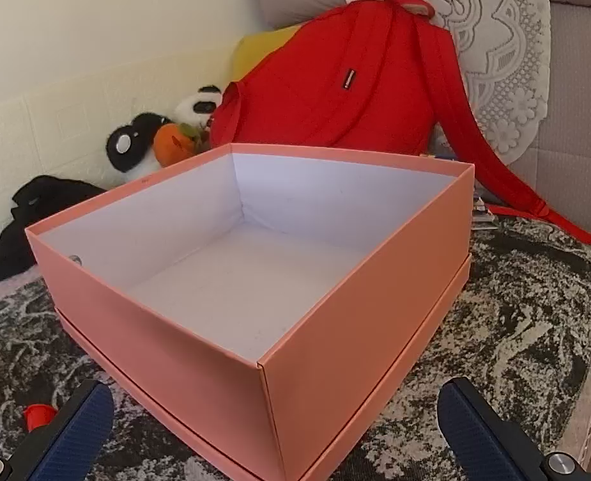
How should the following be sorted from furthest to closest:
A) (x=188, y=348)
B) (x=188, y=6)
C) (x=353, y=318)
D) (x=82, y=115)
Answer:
1. (x=188, y=6)
2. (x=82, y=115)
3. (x=353, y=318)
4. (x=188, y=348)

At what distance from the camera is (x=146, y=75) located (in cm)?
76.6

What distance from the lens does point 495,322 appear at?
342 millimetres

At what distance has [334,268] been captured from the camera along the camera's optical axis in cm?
44.4

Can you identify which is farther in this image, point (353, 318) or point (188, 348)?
point (353, 318)

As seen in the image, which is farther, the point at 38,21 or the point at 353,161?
the point at 38,21

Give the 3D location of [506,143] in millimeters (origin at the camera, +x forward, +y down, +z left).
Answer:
(605, -176, -373)

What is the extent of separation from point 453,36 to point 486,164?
238 millimetres

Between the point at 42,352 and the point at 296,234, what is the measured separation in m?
0.356

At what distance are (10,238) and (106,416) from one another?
2.287 ft

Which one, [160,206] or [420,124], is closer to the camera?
[160,206]

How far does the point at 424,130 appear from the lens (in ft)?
1.933

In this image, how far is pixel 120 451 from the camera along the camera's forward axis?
23.9cm

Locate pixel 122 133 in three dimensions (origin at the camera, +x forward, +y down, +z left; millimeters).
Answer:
(666, -206, 320)

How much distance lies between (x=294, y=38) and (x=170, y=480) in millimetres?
658

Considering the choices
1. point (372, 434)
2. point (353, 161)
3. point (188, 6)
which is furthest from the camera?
point (188, 6)

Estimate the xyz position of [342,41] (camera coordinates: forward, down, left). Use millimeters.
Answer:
(585, -330, -80)

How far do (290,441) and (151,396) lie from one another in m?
0.133

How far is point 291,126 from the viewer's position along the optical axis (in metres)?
0.555

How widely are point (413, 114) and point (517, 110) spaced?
0.199m

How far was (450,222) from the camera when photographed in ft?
0.988

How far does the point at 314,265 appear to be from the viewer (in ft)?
1.491

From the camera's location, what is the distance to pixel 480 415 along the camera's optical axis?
8.2 cm
